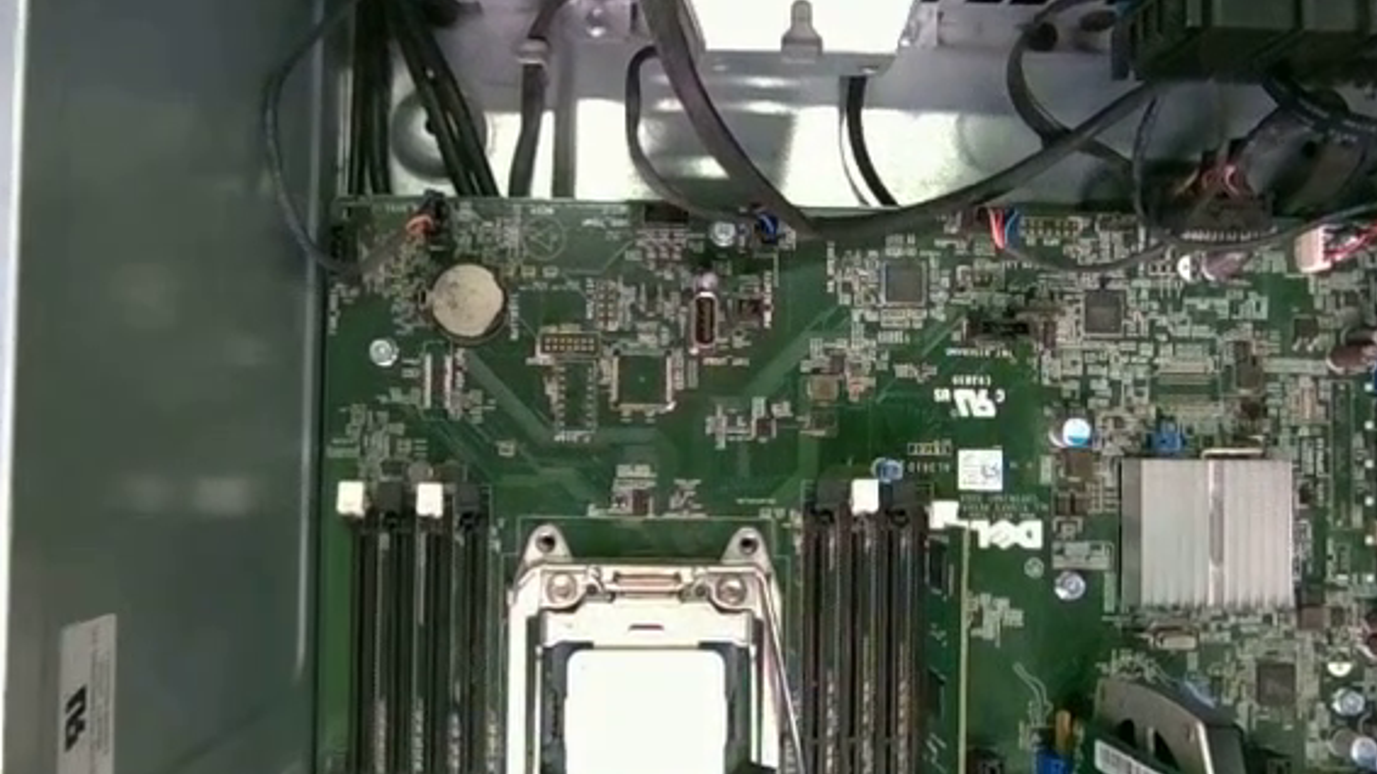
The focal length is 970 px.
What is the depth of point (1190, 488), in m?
0.267
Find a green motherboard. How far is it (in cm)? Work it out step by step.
Pixel: (911, 419)
Edges: (318, 579), (1362, 599)
Span in the image = √((1362 − 318)² + (599 − 579)²) = 1044 px
Physical span ≈ 30.1 cm
Depth = focal length × physical span ÷ span in the image = 970 × 30.1 ÷ 1044 = 28.0 cm
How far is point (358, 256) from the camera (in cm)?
27.1
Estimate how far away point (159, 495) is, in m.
0.181
